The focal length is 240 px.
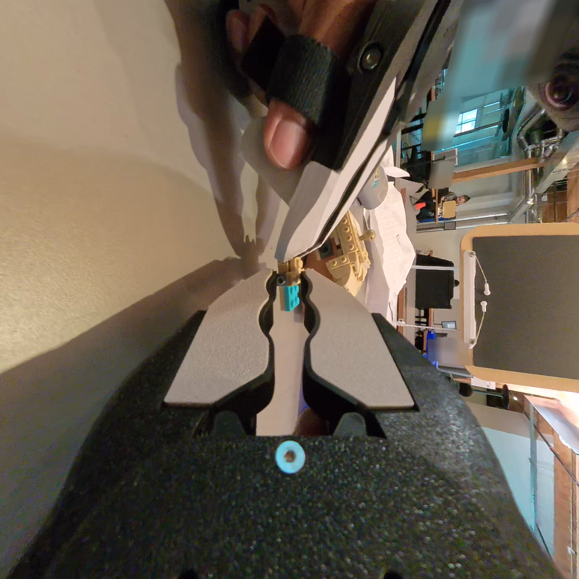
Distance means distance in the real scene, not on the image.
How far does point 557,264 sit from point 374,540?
71.3 cm

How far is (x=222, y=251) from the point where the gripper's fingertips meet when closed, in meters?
0.04

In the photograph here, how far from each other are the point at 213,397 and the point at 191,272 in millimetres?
80

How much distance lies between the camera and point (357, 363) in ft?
0.24

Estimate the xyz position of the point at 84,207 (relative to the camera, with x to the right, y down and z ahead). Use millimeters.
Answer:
(-75, -30, 90)

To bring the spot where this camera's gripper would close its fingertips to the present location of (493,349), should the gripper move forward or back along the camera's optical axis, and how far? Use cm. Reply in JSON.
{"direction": "forward", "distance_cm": 36.5}

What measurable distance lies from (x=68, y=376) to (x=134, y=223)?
6.3 cm

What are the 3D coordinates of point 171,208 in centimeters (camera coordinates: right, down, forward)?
(-5.7, -3.9, 11.8)

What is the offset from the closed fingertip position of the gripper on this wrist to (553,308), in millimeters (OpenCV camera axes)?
(533, 49, 346)

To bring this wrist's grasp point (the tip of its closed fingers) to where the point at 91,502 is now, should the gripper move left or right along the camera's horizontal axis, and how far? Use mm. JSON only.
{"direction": "left", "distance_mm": 37}

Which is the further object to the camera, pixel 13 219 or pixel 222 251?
pixel 222 251

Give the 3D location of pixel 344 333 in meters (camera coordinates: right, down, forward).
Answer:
(0.019, 0.015, 0.086)

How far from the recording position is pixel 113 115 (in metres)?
0.10

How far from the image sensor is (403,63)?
9.4 centimetres

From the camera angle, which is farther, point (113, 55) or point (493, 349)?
point (493, 349)

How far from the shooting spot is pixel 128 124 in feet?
0.33

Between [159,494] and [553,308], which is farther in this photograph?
[553,308]

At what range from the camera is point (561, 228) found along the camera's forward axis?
50.8 centimetres

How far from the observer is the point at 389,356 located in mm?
78

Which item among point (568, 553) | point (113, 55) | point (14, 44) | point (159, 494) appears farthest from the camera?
point (568, 553)

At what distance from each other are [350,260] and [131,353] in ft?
0.51

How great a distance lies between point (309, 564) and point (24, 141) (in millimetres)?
130

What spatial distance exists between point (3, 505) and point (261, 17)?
209 millimetres

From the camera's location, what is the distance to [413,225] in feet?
7.00

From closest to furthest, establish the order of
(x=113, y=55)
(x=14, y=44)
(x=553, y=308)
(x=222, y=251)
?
1. (x=14, y=44)
2. (x=113, y=55)
3. (x=222, y=251)
4. (x=553, y=308)

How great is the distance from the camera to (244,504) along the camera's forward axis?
0.142 ft

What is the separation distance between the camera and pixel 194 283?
12.9 centimetres
